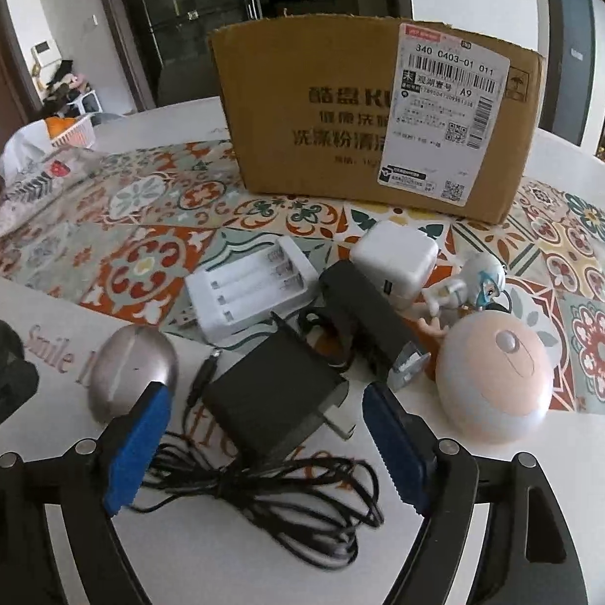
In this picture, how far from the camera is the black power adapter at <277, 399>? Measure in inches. 4.5 in
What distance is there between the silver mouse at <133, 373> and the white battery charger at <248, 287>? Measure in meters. 0.086 m
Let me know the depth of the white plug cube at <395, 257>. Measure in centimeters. 15.3 cm
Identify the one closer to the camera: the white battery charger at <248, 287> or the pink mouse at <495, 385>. The pink mouse
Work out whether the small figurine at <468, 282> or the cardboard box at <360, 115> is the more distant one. The cardboard box
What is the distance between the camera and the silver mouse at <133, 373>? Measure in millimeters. 137 mm
